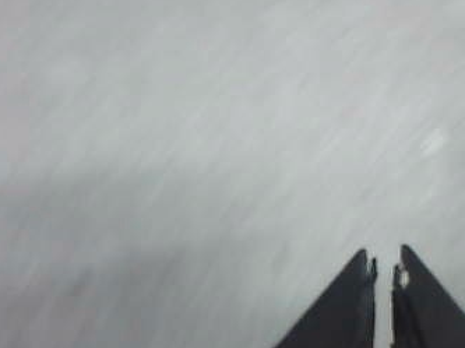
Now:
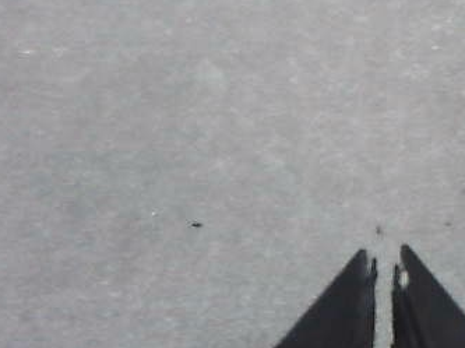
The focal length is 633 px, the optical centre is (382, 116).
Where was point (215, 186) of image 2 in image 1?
[89, 231]
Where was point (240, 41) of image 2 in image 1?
[87, 12]
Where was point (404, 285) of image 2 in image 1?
on the gripper
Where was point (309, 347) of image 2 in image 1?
on the gripper
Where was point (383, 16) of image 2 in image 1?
out of view
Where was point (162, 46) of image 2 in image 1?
out of view
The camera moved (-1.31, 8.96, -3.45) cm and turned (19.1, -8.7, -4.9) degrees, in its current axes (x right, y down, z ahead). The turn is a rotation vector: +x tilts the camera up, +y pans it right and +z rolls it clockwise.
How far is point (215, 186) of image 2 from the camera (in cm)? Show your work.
Same point in image 1: (89, 231)
Lens distortion: small
Without the rotation = (89, 231) rotated by (-19.1, 8.7, 4.9) degrees = (155, 433)
Shift in y = 433 - 186 = 247 px
Pixels from centre = 433 - 116 = 317 px
Depth = (focal length * move down - pixels from centre * move ahead) / shift = (633 * 8.96 - 317 * (-3.45)) / 247 = (5671.68 - (-1093.65)) / 247 = 6765.33 / 247 = 27.4 cm
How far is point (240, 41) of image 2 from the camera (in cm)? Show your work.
Same point in image 1: (87, 12)
Lens distortion: small
Without the rotation = (87, 12) rotated by (-19.1, 8.7, 4.9) degrees = (199, 205)
Shift in y = 205 - 41 = 164 px
Pixels from centre = 205 - 116 = 89 px
Depth = (focal length * move down - pixels from centre * move ahead) / shift = (633 * 8.96 - 89 * (-3.45)) / 164 = (5671.68 - (-307.05)) / 164 = 5978.73 / 164 = 36.5 cm
